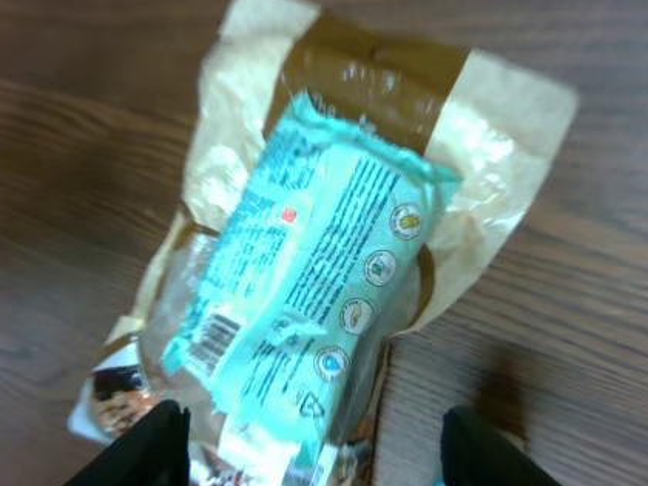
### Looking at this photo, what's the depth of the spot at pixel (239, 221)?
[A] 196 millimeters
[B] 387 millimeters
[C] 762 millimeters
A

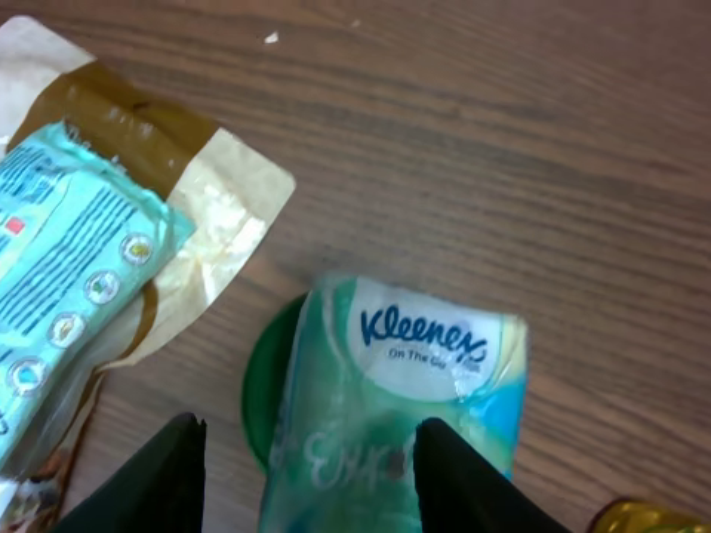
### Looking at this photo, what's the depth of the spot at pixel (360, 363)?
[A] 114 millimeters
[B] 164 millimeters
A

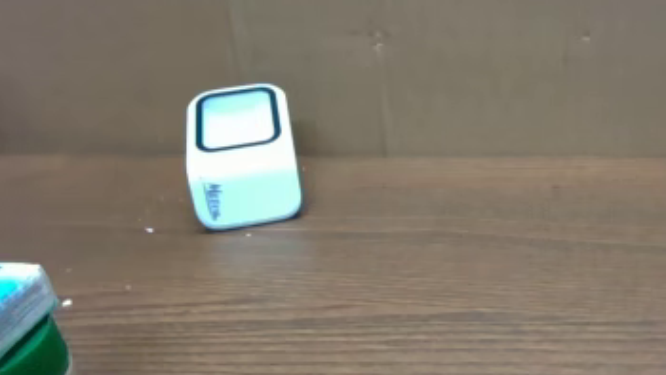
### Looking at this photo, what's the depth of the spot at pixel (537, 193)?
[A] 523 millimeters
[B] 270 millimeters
A

